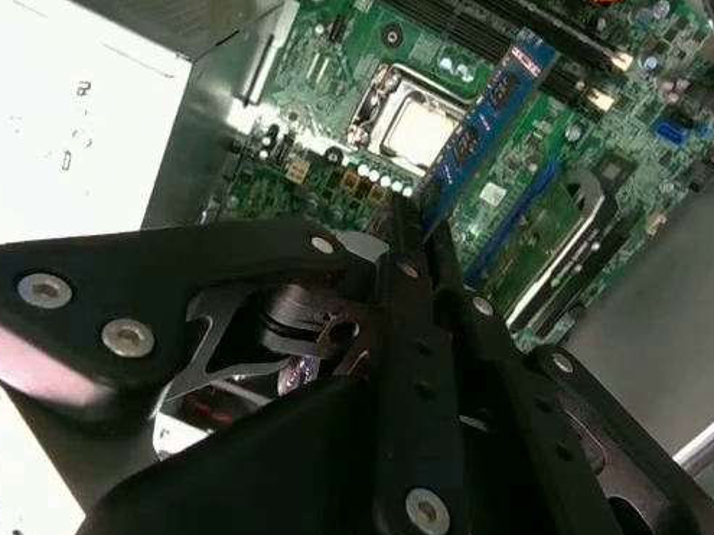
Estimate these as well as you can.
the spot at pixel [71, 7] depth (from camera): 171 mm
depth to the spot at pixel [16, 457]: 73 mm
the spot at pixel [93, 225] distance to camera: 209 mm
